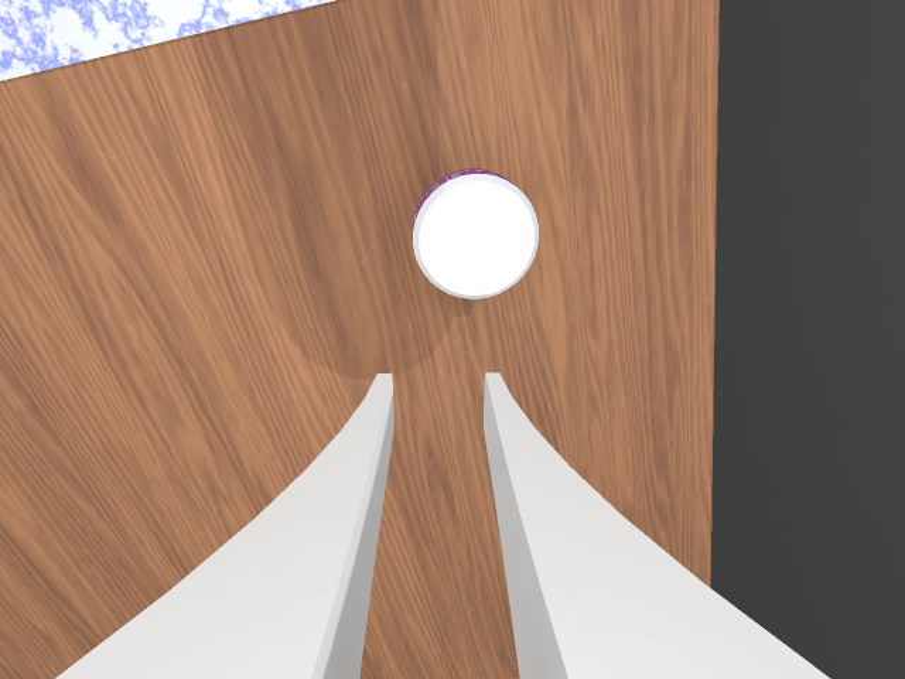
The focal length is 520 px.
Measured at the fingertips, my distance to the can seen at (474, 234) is 0.22 meters.
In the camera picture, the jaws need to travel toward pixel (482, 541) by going down.
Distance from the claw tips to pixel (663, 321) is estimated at 0.34 meters.
